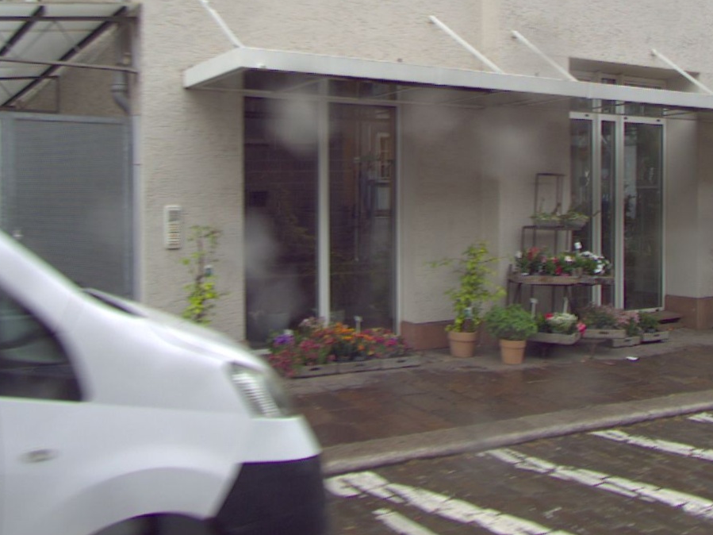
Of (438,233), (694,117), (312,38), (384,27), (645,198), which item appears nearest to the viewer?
(312,38)

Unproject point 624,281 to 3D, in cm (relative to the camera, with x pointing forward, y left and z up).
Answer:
(1026, -346, -16)

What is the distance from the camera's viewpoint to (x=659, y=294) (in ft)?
33.8

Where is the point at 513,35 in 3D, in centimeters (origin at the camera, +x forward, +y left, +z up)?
(805, -163, 231)

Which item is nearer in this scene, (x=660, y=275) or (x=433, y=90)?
(x=433, y=90)

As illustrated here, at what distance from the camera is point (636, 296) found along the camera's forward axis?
10.4 meters

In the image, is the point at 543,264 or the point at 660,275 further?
the point at 660,275

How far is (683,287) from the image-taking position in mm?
10024

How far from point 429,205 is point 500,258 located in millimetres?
937

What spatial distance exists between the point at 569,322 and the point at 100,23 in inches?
210

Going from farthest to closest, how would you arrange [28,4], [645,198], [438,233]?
[645,198] > [438,233] > [28,4]

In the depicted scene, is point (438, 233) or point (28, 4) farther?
point (438, 233)

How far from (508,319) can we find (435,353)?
2.49 feet

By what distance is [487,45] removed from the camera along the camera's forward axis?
26.2ft

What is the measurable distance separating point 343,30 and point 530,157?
2.46 metres

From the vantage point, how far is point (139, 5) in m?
6.26

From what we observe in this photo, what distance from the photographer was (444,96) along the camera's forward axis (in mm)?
7955

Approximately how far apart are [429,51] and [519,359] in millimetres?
3056

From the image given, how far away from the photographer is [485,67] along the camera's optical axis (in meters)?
6.68

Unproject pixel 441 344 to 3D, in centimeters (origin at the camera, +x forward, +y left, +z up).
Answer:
(774, -83, -72)

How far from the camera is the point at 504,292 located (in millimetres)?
8223

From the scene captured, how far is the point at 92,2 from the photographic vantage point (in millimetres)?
6484

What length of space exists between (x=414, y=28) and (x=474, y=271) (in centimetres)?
239
